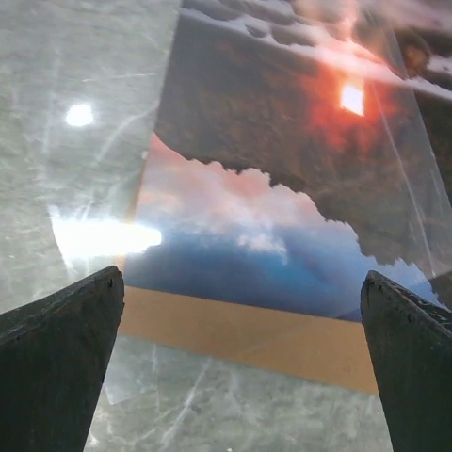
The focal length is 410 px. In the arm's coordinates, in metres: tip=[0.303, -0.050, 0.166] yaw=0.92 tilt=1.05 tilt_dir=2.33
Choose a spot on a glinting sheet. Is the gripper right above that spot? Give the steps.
Glinting sheet: at (425, 226)
Spot straight below the gripper: (193, 280)
Offset right in the picture: about 0.191 m
Offset up in the picture: about 0.048 m
Picture right, in the arm's axes = (cos(yaw), sin(yaw)) = (cos(0.92), sin(0.92)) = (0.606, 0.796)
Picture up, in the arm's axes = (-sin(yaw), cos(yaw)) = (-0.796, 0.606)
Move = offset right * picture right + offset up * picture up = 0.191 * (0.606, 0.796) + 0.048 * (-0.796, 0.606) = (0.078, 0.181) m
Goal = tip + move = (0.303, -0.050) + (0.078, 0.181) = (0.381, 0.131) m
Distance to move = sqrt(0.078^2 + 0.181^2) = 0.197 m
Lined up (within 0.02 m)? 0.197 >= 0.02, so no
